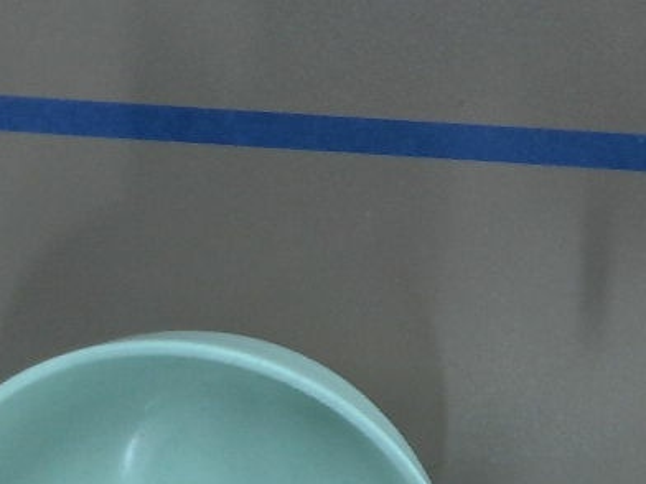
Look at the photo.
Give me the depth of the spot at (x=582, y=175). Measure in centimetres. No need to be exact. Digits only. 20
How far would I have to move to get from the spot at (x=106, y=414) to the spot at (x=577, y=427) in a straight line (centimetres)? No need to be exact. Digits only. 13
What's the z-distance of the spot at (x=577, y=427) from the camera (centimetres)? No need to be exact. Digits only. 22
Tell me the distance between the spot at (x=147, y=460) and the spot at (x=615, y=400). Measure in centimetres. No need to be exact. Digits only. 14
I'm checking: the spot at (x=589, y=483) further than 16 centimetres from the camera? yes
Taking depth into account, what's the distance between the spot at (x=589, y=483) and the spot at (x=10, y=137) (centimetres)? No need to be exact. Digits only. 19
